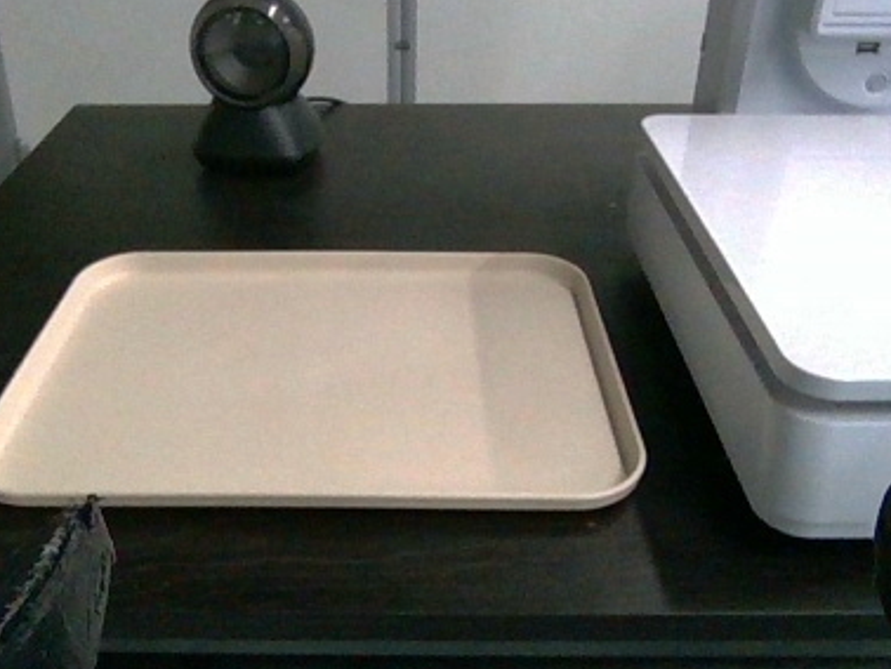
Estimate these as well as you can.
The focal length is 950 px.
My fingers vs the beige tray: how far apart, left to right? Report lengths in millimetres.
In the left-right direction, the beige tray is displaced from the claw by 28 mm left.
Would the gripper still be short of the beige tray after advancing 600 mm in the direction it points?
no
